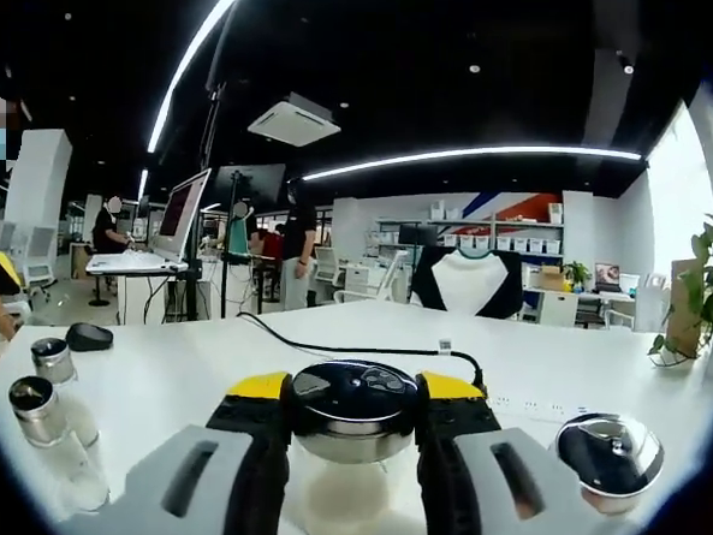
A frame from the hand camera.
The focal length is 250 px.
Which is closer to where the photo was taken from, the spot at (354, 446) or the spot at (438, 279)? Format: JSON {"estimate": "spot at (354, 446)"}
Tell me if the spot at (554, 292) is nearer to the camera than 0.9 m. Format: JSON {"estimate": false}
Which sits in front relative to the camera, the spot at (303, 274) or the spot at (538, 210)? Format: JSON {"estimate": "spot at (303, 274)"}
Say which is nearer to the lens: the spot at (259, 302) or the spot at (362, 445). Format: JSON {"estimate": "spot at (362, 445)"}
